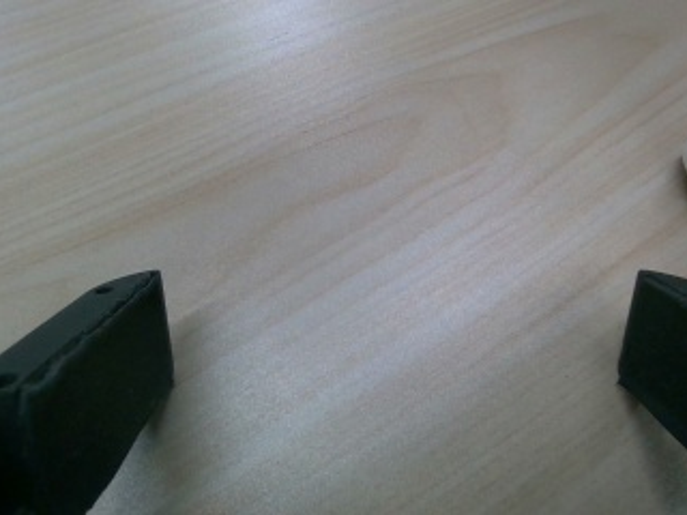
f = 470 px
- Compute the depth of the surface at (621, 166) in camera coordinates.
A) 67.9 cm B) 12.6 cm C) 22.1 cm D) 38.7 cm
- B
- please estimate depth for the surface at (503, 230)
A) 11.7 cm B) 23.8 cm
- A
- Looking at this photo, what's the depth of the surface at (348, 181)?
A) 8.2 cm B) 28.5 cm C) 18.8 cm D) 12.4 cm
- D
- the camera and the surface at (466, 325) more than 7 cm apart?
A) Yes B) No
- A
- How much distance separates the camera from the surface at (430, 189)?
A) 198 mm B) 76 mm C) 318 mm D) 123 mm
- D
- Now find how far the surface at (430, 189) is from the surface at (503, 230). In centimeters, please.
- 2.1 cm.
